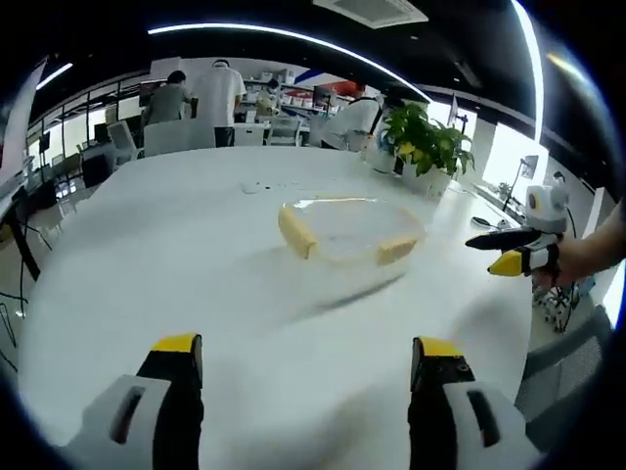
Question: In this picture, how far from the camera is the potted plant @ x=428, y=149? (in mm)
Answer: 573 millimetres

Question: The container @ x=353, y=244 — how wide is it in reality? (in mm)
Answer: 116 millimetres

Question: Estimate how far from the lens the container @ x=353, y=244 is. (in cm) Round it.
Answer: 18 centimetres

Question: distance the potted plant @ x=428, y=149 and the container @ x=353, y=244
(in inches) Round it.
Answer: 25 inches

